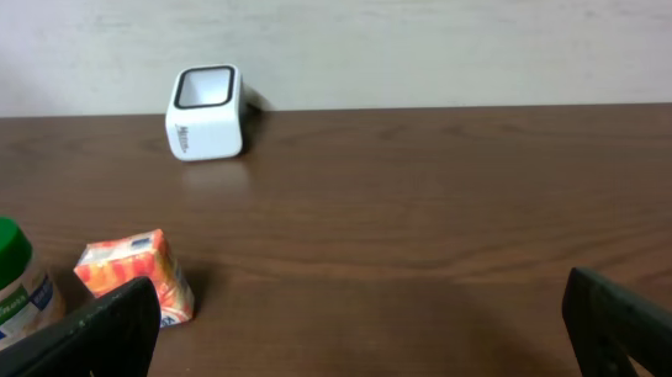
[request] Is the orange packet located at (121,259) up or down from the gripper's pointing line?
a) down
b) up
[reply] a)
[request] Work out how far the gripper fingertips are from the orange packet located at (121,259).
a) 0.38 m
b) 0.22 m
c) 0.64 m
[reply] b)
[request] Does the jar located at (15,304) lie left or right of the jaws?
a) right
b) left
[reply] b)
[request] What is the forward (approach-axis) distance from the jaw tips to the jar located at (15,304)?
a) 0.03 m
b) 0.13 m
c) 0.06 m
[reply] b)
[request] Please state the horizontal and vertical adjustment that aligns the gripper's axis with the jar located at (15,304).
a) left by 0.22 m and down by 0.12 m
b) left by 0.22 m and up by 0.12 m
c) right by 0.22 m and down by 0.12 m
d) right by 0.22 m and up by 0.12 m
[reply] a)
